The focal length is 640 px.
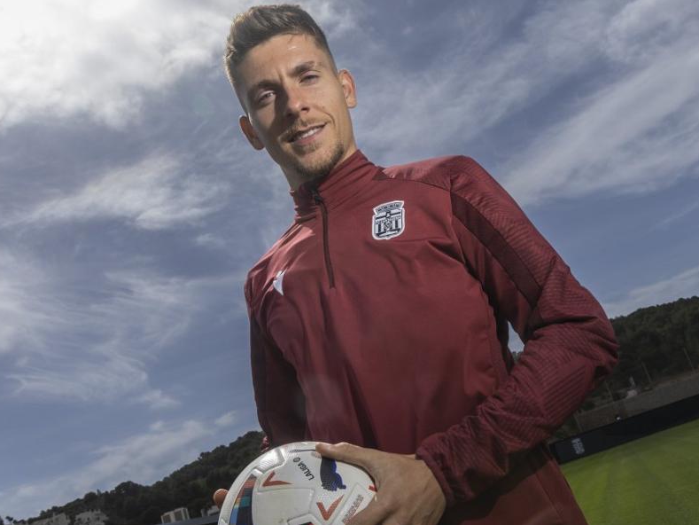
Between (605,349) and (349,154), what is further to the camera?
(349,154)

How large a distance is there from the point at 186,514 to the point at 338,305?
1368 inches

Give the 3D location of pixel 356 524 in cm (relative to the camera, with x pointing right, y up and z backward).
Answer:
(1, -57, -137)

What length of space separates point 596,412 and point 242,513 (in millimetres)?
66677

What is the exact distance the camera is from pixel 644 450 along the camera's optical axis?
26.1 metres

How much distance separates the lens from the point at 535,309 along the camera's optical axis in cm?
163

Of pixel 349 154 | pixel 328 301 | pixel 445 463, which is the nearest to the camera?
pixel 445 463

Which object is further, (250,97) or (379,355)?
(250,97)

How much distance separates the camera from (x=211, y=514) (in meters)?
36.2

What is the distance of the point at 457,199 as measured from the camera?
180 centimetres

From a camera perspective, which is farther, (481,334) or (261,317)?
(261,317)

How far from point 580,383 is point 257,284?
1.14 metres

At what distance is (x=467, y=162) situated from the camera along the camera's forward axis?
1.90 m

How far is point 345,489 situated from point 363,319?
1.42 ft

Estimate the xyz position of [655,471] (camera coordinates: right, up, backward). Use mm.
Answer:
(8029, -5496, -17000)

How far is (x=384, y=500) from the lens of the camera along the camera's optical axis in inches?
53.7

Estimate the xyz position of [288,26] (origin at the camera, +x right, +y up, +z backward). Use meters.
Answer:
(-0.20, 0.78, -2.15)

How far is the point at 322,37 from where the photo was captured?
224 centimetres

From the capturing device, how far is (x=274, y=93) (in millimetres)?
2100

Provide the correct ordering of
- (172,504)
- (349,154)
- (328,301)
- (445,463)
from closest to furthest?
(445,463) < (328,301) < (349,154) < (172,504)

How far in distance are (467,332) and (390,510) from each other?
489 millimetres

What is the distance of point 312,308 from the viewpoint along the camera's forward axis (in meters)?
1.82

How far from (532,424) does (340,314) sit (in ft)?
1.88
